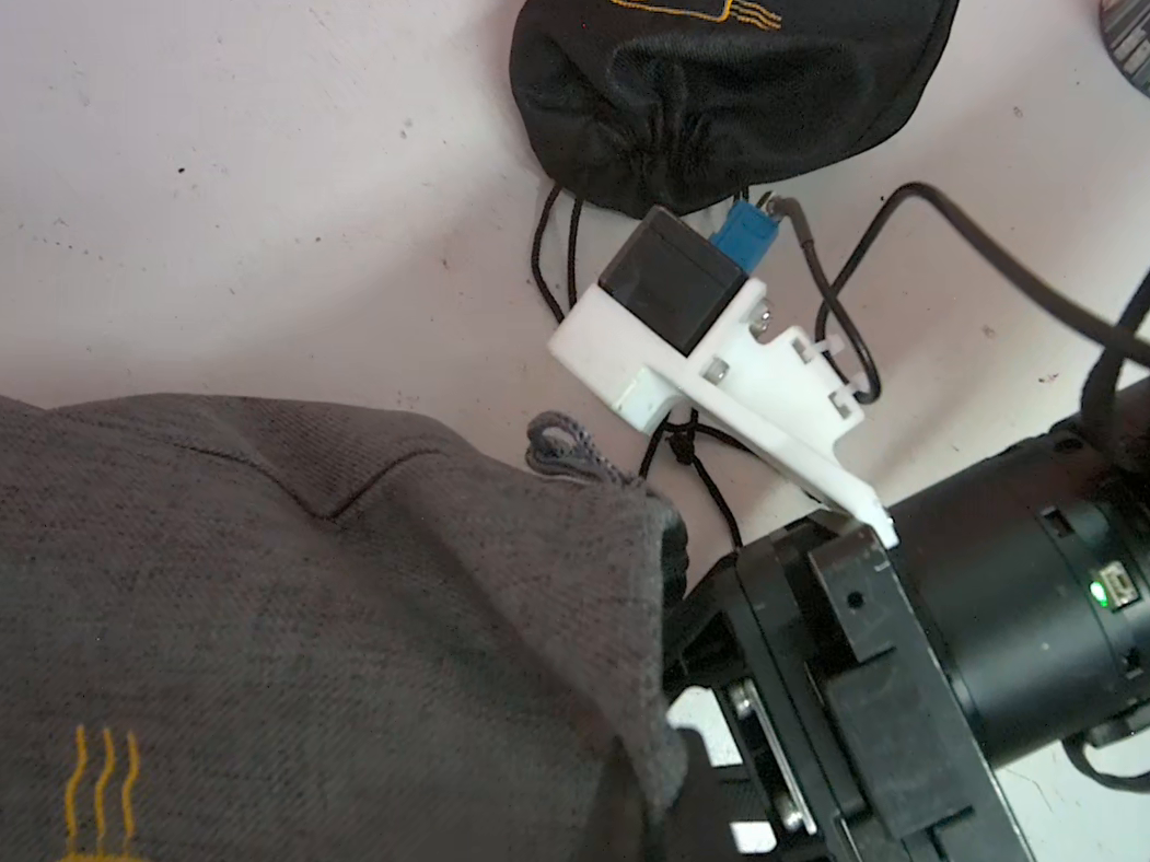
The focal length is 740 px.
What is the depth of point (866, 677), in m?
0.14
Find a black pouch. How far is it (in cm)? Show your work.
Location: (738, 11)
Edge pixels: (517, 22), (956, 0)
Size in the image = sqrt((956 - 517)^2 + (22 - 0)^2) = 440 px
Physical size: about 18.1 cm
Distance = focal length * physical size / size in the image = 740 * 18.1 / 440 = 30.4 cm
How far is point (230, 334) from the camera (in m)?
0.26
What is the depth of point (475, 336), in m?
0.28
